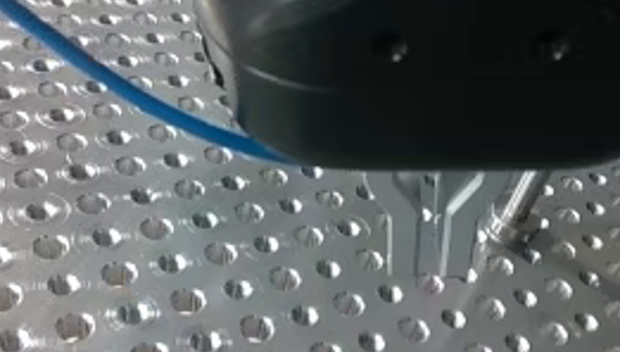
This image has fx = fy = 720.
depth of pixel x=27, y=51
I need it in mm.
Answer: ~265 mm.
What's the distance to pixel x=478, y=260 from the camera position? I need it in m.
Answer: ~0.228 m.
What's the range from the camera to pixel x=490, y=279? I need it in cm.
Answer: ~22.3 cm.
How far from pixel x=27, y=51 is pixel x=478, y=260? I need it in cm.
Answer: ~17.2 cm.
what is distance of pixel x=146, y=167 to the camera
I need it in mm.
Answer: ~232 mm.
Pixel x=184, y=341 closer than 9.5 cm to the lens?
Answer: No.
